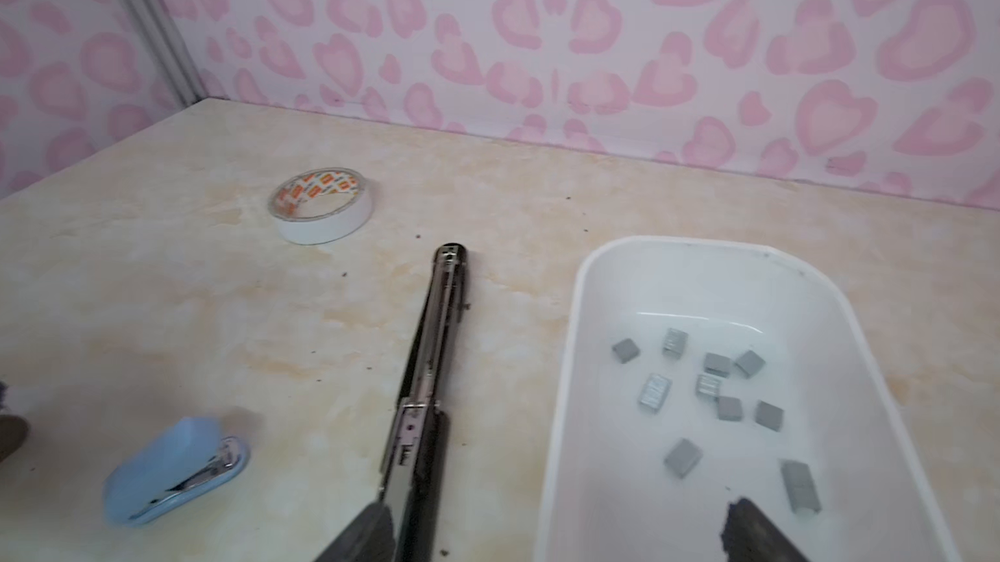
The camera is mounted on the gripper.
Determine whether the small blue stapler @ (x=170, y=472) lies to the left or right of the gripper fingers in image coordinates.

left

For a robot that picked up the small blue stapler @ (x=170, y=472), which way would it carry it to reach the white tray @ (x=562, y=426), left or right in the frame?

right

